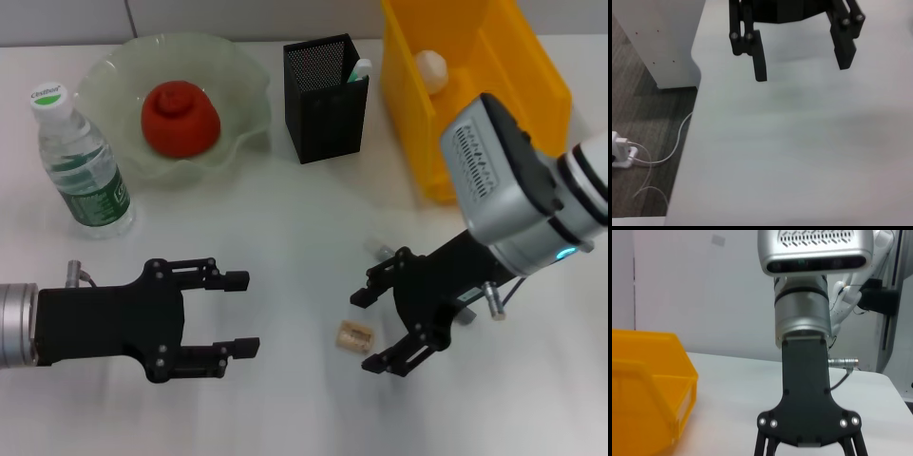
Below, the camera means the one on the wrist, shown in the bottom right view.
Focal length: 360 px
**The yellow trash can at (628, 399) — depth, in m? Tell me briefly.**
The yellow trash can at (628, 399) appears at a camera distance of 0.381 m.

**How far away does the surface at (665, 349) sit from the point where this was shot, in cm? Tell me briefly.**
From the viewpoint of this photo, the surface at (665, 349) is 49.7 cm away.

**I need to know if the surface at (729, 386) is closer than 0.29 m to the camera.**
nope

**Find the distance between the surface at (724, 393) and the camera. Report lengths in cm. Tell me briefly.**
The surface at (724, 393) is at a depth of 61.9 cm.

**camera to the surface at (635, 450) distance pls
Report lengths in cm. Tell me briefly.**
From the lens, the surface at (635, 450) is about 40.2 cm away.

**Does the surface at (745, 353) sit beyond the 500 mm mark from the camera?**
yep

